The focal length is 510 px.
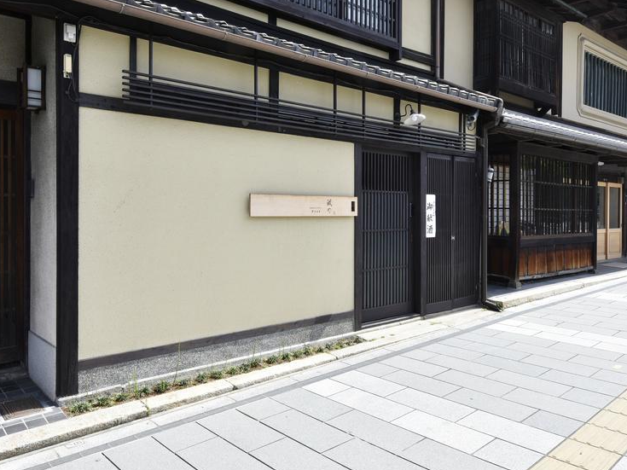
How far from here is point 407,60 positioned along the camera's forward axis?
8509 millimetres

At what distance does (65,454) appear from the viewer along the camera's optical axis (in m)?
4.14

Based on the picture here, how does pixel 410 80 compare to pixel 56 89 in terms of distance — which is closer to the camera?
pixel 56 89

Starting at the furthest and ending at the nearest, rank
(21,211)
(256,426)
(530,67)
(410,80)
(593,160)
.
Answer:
(593,160)
(530,67)
(410,80)
(21,211)
(256,426)

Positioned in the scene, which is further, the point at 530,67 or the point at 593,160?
the point at 593,160

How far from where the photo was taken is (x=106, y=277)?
16.2ft

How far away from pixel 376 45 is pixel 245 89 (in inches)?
119

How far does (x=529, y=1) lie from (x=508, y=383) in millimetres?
8997

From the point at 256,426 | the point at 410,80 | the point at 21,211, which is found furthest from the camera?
the point at 410,80

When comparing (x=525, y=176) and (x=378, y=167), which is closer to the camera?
(x=378, y=167)

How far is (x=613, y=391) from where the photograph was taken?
5.46 meters

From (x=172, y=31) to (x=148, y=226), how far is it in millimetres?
2040

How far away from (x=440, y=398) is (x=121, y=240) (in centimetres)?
358

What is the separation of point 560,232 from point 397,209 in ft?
21.6

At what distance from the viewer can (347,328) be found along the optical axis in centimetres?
730

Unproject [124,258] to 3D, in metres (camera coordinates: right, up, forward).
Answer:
(-1.87, -0.22, 5.05)

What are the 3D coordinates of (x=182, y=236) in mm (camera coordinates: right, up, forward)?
(-1393, -9, 5432)

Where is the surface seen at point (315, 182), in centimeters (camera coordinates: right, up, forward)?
(2, 71, 668)

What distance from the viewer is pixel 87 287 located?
4.84 metres

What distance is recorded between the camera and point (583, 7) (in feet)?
42.4

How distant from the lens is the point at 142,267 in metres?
5.18

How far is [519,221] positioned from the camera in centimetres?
1114

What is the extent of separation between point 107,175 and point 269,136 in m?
2.02
